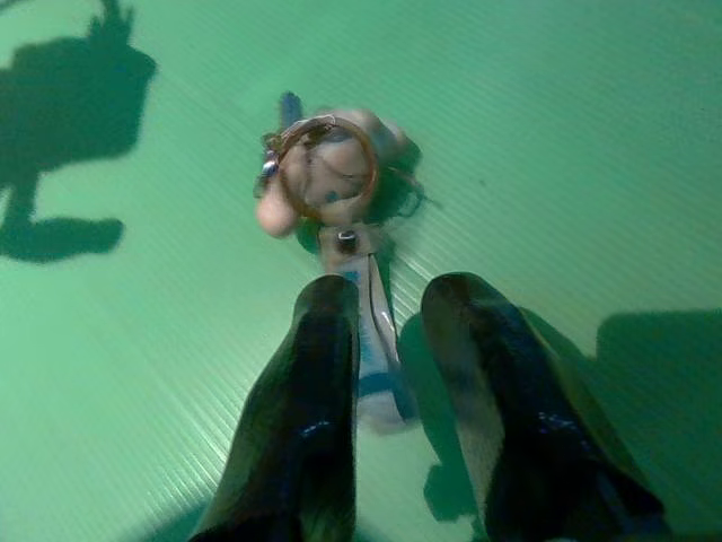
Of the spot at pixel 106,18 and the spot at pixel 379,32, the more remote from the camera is the spot at pixel 106,18.
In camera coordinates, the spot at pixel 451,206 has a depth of 14.5 centimeters.
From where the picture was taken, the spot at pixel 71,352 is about 16.7 centimeters away.
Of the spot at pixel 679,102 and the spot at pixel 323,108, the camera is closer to the spot at pixel 679,102.
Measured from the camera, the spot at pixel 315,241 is 15.4 centimeters away.
